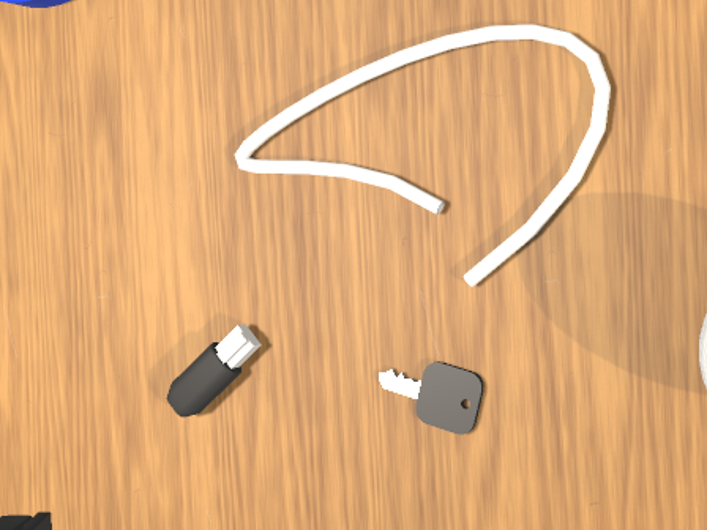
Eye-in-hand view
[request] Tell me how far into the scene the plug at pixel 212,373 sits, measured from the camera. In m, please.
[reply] 0.551 metres
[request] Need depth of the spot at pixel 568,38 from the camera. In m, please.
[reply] 0.482 metres
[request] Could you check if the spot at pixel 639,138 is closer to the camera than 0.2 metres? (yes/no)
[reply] no
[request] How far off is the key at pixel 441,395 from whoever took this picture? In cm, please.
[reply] 51.5 centimetres
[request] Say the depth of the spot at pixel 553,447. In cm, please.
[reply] 49.9 centimetres
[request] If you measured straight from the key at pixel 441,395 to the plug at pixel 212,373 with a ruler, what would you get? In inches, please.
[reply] 4.0 inches
